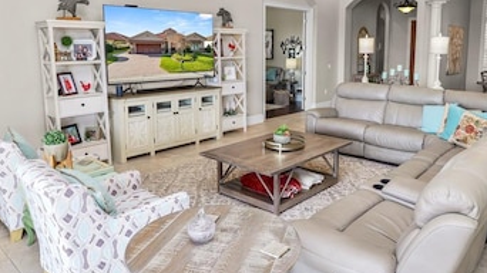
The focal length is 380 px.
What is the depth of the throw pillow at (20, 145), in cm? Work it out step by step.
Endpoints: (6, 130), (35, 157)
Actual size ~ 31.8 cm
Size in pixels = sqrt((35 - 6)**2 + (157 - 130)**2) = 40 px
Distance = focal length * actual size / size in pixels = 380 * 31.8 / 40 = 302.1 cm
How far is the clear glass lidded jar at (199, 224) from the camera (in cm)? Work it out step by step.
Endpoints: (201, 208), (201, 244)
Actual size ~ 16.0 cm
Size in pixels = 244 - 208 = 36 px
Distance = focal length * actual size / size in pixels = 380 * 16.0 / 36 = 168.9 cm
